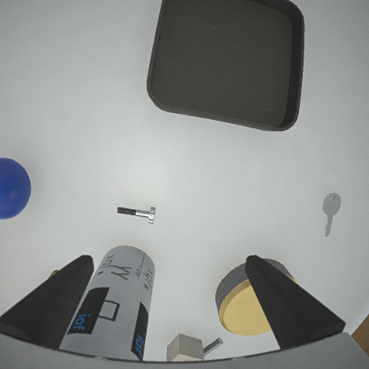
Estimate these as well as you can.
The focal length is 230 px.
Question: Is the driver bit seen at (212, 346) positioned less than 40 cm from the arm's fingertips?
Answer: yep

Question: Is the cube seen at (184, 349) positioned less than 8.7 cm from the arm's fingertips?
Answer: nope

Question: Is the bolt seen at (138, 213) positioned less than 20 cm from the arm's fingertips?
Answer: yep

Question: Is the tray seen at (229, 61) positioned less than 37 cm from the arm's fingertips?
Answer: yep

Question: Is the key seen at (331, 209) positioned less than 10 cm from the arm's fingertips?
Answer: nope

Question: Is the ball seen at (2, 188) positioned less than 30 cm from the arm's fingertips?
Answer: yep

